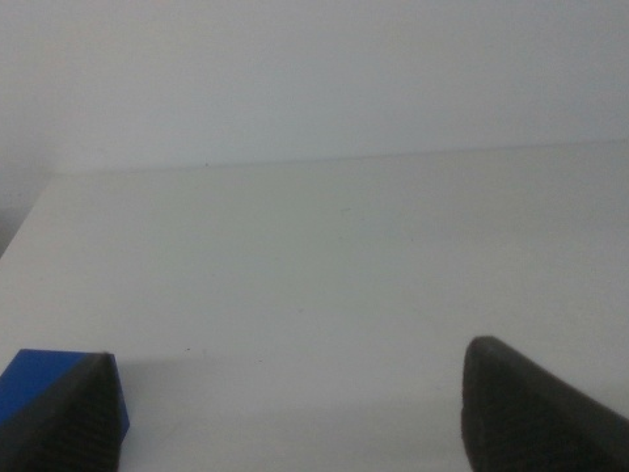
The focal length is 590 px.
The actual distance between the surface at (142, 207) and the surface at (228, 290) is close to 17.5 cm.
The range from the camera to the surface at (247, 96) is 60.8 cm.
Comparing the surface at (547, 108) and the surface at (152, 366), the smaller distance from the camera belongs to the surface at (152, 366).
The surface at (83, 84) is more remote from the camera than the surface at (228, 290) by 15.7 cm.
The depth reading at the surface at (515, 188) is 57.1 cm.
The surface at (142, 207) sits 55.9 cm from the camera.
